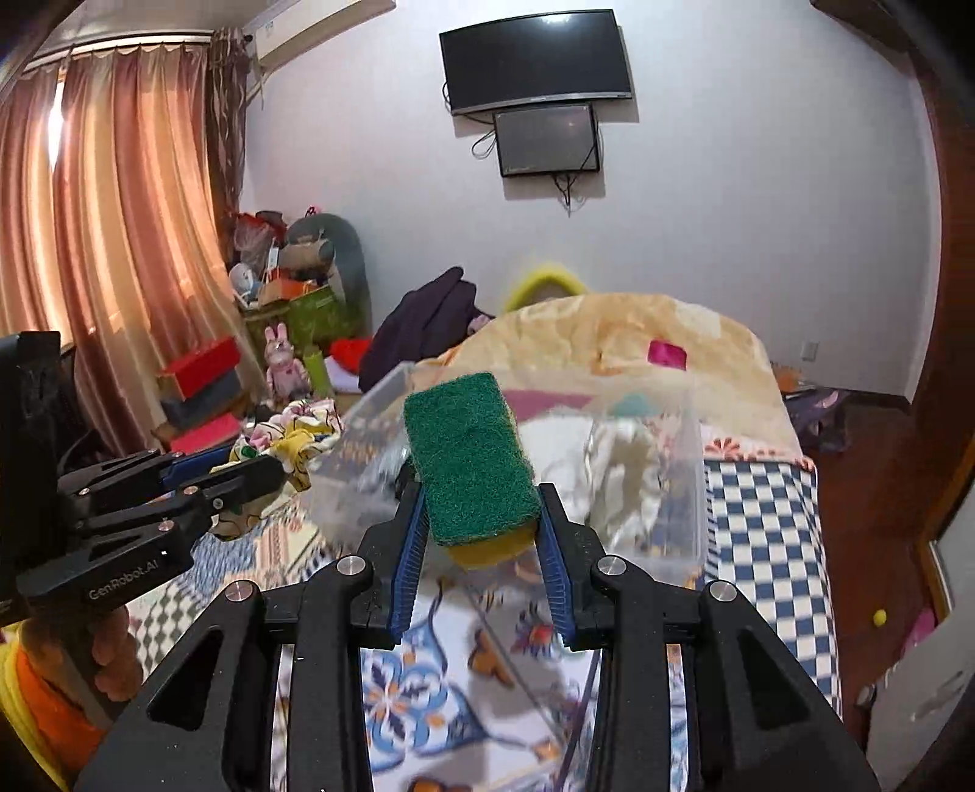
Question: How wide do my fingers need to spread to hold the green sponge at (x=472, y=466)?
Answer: Around 34 mm, I'd say.

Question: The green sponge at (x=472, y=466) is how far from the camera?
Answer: Maybe 119 mm.

